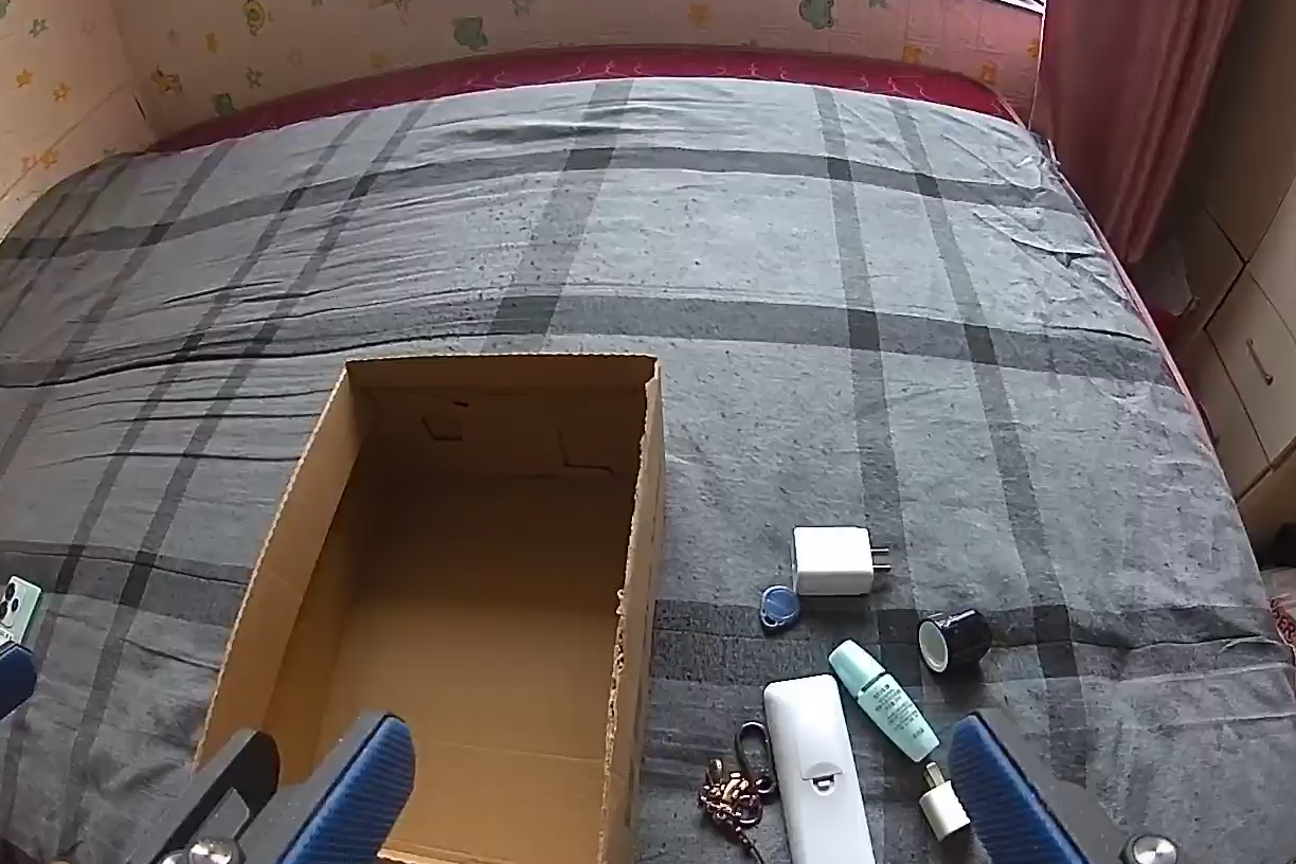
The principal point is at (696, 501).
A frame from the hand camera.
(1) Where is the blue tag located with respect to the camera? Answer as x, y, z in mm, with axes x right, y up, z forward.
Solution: (59, -55, 418)
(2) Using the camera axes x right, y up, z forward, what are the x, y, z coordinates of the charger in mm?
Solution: (94, -21, 419)
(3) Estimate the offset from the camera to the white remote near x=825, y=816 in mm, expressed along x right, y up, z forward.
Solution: (78, -164, 338)
